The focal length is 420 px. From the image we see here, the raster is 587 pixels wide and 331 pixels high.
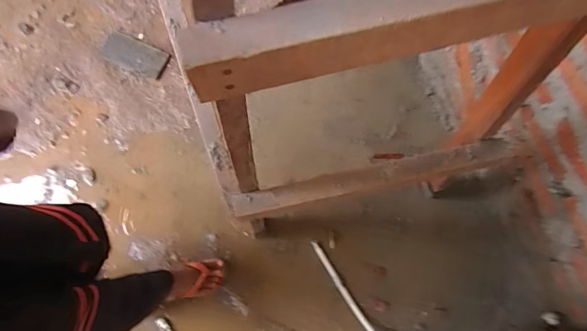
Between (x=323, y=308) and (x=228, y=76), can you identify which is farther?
(x=323, y=308)

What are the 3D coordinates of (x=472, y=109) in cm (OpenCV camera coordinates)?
(33.9, -10.6, 79.4)

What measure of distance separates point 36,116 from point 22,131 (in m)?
0.06

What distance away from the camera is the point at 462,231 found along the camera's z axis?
1243 millimetres

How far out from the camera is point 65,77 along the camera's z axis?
4.116 feet

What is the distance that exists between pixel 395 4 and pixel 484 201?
3.366 ft

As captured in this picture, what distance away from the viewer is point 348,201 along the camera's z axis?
123.8cm

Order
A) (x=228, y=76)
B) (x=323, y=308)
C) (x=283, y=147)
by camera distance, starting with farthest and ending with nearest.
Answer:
(x=283, y=147), (x=323, y=308), (x=228, y=76)

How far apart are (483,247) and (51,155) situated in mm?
1291

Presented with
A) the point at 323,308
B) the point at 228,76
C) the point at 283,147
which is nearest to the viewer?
the point at 228,76

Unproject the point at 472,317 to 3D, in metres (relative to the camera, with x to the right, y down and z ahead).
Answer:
(0.493, 0.419, 1.148)

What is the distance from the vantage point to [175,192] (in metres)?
1.21

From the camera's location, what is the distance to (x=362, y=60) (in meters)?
0.37

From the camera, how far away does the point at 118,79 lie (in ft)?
4.12

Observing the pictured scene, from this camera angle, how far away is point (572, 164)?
0.89 m

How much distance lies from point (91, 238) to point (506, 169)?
41.45 inches

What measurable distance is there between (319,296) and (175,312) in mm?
398

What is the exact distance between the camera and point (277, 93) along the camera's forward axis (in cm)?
127.2

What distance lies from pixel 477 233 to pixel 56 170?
48.94 inches

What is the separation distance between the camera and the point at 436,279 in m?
1.19

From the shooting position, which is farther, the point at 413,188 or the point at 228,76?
the point at 413,188

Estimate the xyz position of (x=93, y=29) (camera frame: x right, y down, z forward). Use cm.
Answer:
(-62.7, -42.6, 130.1)
